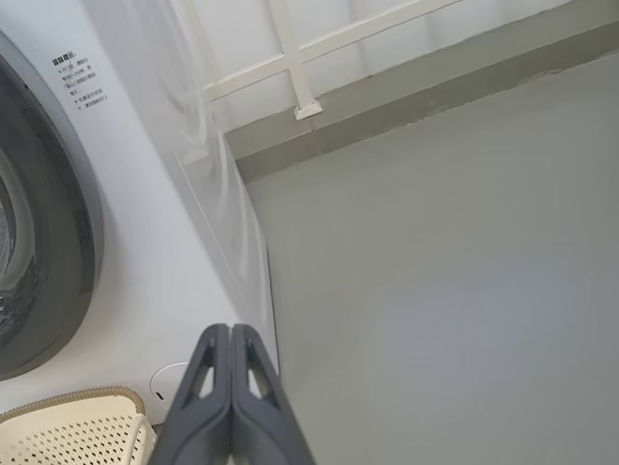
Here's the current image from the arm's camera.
The camera sees the white railing at (292, 38) at a depth of 44.3 inches.
The surface at (286, 178) and the white railing at (292, 38) sit about 13.0 inches from each other.
Comparing the surface at (554, 288) with the surface at (64, 20), the nearer to the camera is the surface at (64, 20).
